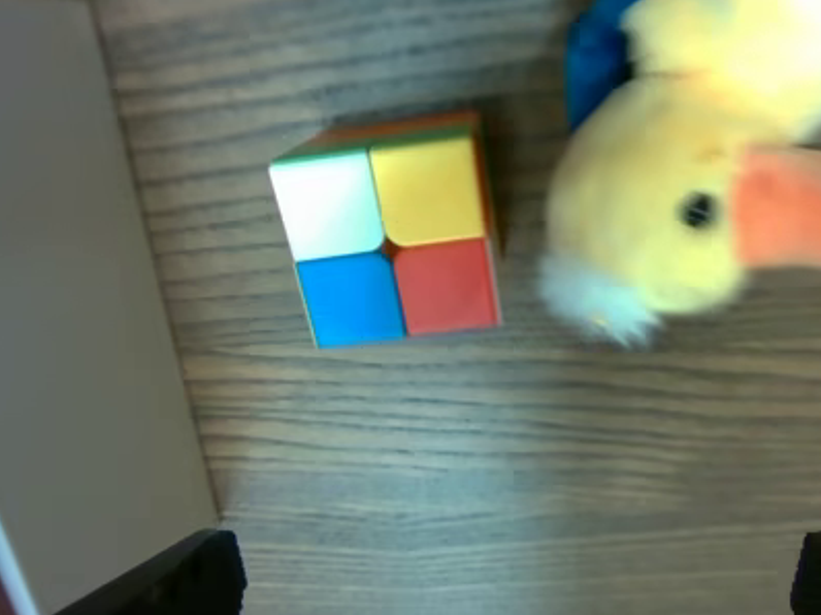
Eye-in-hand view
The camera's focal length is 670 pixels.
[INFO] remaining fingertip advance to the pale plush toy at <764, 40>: 6.8 cm
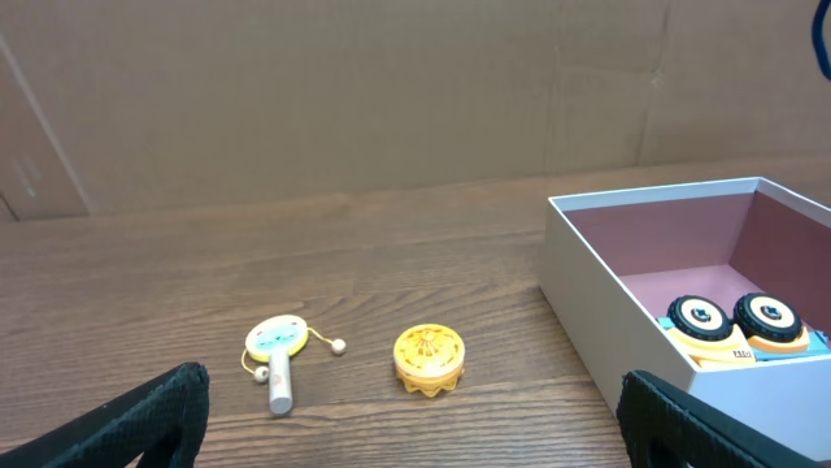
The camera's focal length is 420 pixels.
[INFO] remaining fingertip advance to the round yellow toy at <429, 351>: 16.6 cm
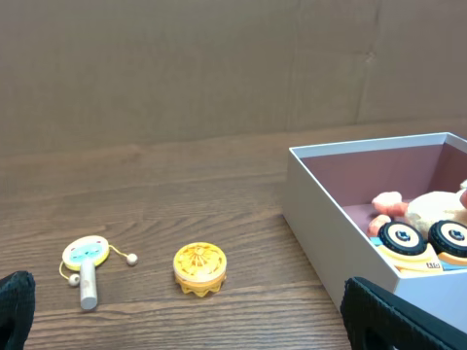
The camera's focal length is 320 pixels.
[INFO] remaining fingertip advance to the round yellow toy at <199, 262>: 16.6 cm
